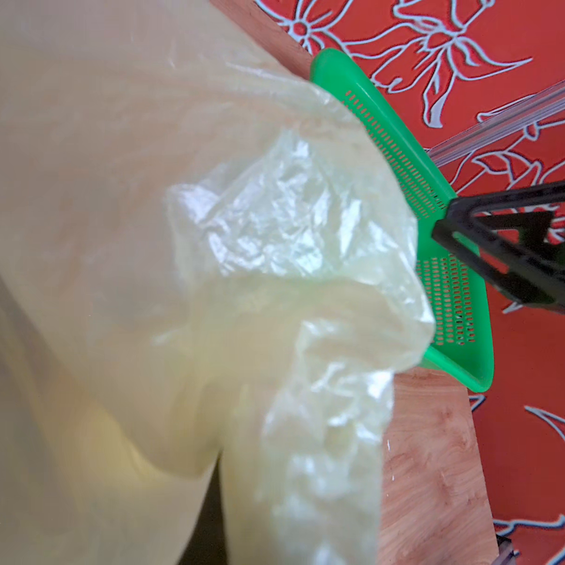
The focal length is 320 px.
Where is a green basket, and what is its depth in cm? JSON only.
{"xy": [461, 351], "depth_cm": 41.6}
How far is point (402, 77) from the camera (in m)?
0.555
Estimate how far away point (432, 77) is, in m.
0.556
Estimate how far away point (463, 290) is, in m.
0.450
